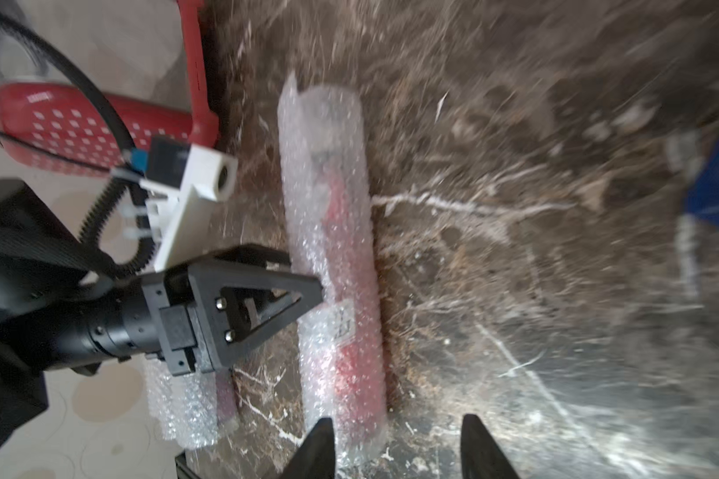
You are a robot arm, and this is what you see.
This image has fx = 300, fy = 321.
Is the bubble wrap @ <320, 116> left or right of the gripper, and by how much?
Left: 5 cm.
quick one: wrist camera frame, up or down for the fingers to point at the bubble wrap @ <320, 116>
Up.
Along the line the hand is pointing, how far ahead of the fingertips does the bubble wrap @ <320, 116> lie?
16 cm.
